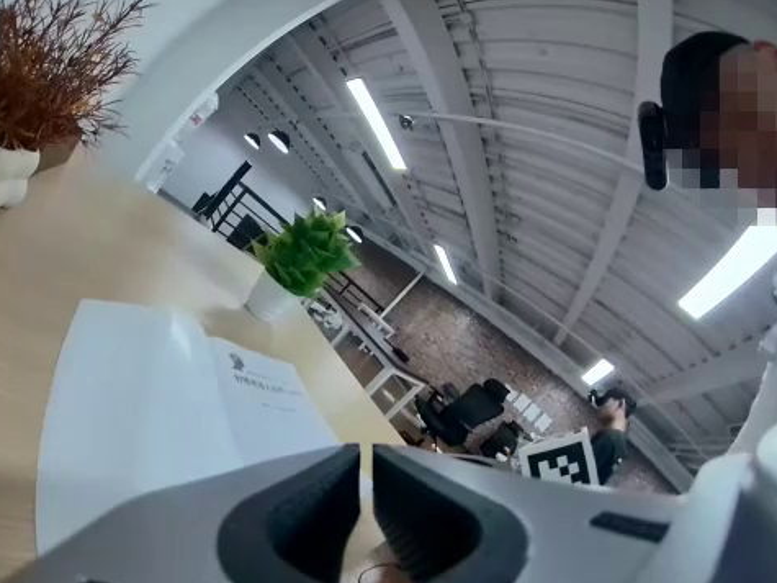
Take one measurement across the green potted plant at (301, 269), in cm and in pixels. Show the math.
True size ≈ 16.1 cm
Opposite edges: (276, 232), (316, 291)
Apparent size = √((316 - 276)² + (291 - 232)²) = 71 px
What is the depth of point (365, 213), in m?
4.756
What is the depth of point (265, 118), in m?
3.821
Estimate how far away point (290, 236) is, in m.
0.504
